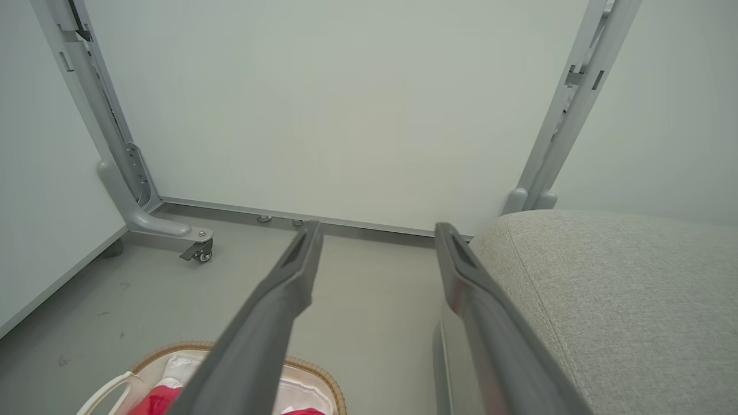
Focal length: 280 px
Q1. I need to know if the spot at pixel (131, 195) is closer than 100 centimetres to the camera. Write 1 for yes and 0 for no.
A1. 1

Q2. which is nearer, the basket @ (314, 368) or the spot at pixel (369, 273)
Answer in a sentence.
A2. That would be the basket @ (314, 368).

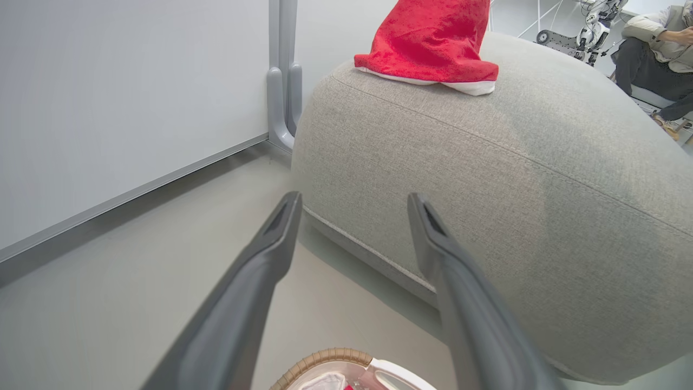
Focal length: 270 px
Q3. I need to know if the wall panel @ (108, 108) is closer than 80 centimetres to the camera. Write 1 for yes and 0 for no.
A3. 1

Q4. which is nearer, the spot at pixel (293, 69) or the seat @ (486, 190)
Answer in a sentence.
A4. That would be the seat @ (486, 190).

